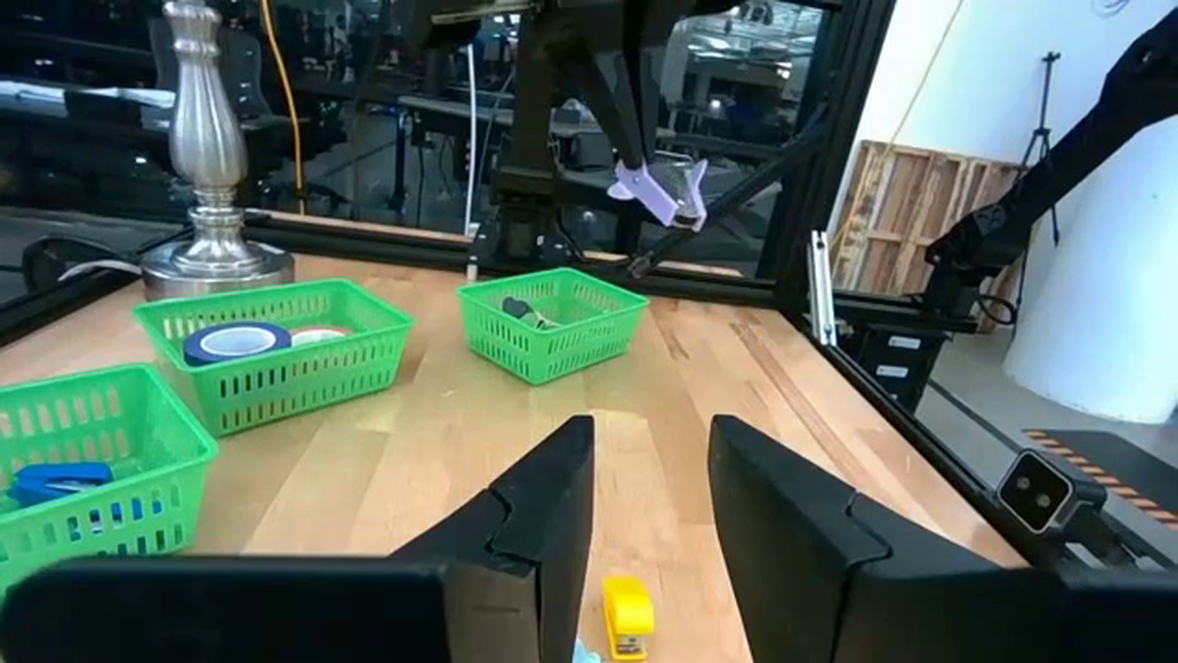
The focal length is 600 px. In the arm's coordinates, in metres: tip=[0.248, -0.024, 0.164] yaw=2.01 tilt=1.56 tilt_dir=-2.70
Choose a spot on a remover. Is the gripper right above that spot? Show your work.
Remover: at (658, 190)
Where the gripper would land: below the picture
Offset right in the picture ≈ 0.020 m
Offset up in the picture ≈ 0.228 m
Picture right, in the arm's axes = (cos(yaw), sin(yaw)) = (cos(2.01), sin(2.01)) = (-0.425, 0.905)
Picture up, in the arm's axes = (-sin(yaw), cos(yaw)) = (-0.905, -0.425)
Move = offset right · picture right + offset up · picture up = 0.020 · (-0.425, 0.905) + 0.228 · (-0.905, -0.425) = (-0.215, -0.079) m
Target = tip + move = (0.248, -0.024) + (-0.215, -0.079) = (0.033, -0.103) m
Length of the move = √((-0.215)² + (-0.079)²) = 0.229 m
Lined up (within 0.02 m)? 0.229 ≥ 0.02, so no
